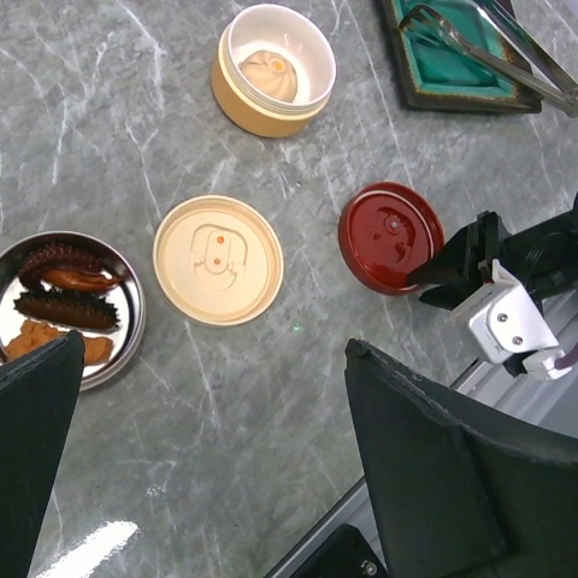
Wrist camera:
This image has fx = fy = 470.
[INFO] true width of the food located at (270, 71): 6cm
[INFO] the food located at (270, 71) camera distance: 43cm
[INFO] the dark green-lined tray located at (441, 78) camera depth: 56cm
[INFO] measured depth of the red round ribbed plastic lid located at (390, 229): 49cm
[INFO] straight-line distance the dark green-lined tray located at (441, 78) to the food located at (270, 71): 25cm
